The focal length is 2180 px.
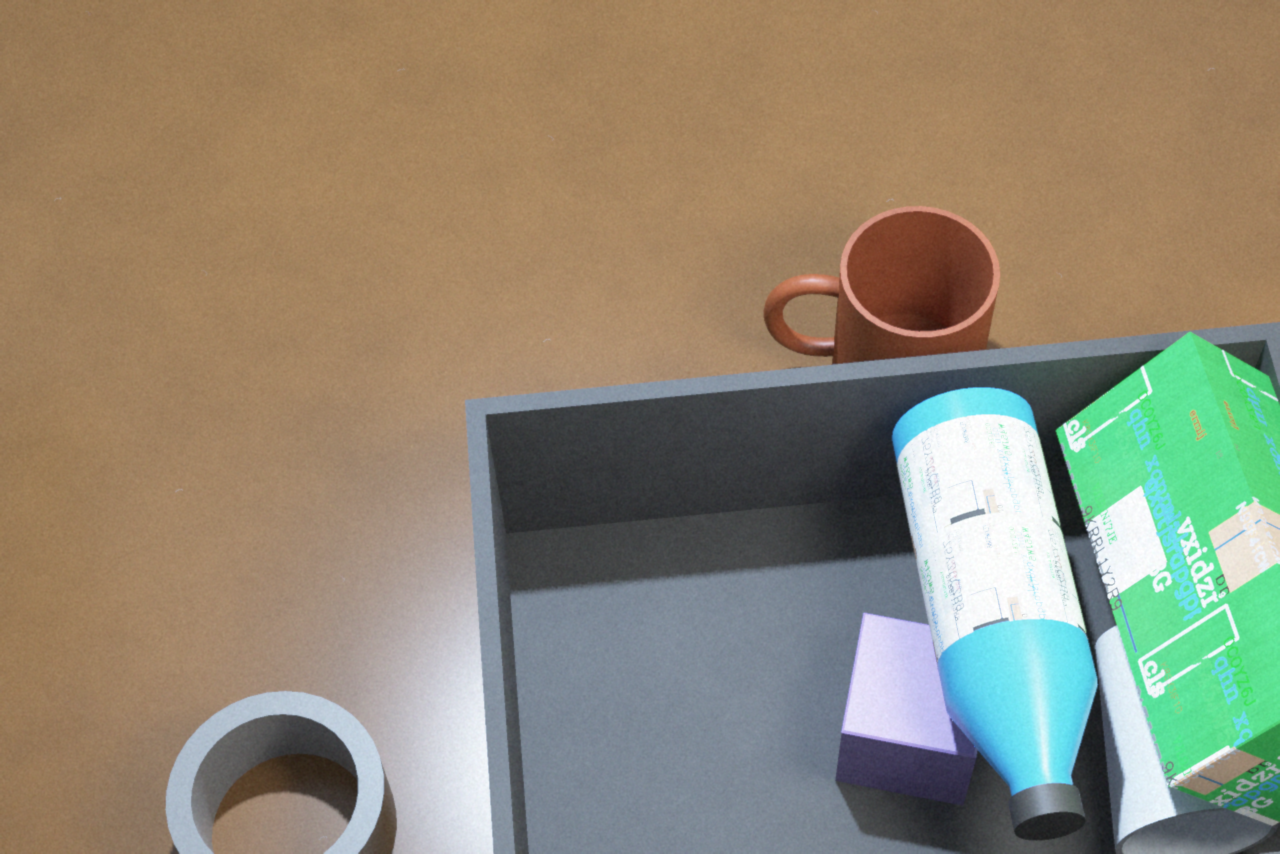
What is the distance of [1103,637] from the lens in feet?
3.313

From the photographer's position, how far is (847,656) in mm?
1058

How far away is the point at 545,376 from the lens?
1149mm

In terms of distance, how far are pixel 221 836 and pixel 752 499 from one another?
1.002 ft

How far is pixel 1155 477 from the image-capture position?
962 mm

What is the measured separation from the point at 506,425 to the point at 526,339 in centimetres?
16.0

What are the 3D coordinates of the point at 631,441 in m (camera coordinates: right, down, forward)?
(-0.004, 0.007, 1.031)

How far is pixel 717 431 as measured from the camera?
3.382ft

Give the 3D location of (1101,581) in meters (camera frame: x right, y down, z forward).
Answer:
(0.228, 0.076, 1.075)

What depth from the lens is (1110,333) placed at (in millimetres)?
1152

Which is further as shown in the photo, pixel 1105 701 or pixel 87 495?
pixel 87 495

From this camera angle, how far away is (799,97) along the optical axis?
1.239 m

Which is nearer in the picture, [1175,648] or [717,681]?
[1175,648]

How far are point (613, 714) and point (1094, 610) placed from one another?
0.792 ft

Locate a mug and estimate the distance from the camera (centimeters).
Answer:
[901, 290], 113.8 centimeters

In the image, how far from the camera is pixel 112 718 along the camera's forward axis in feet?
3.466

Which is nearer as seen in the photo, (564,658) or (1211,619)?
(1211,619)

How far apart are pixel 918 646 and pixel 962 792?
72 millimetres
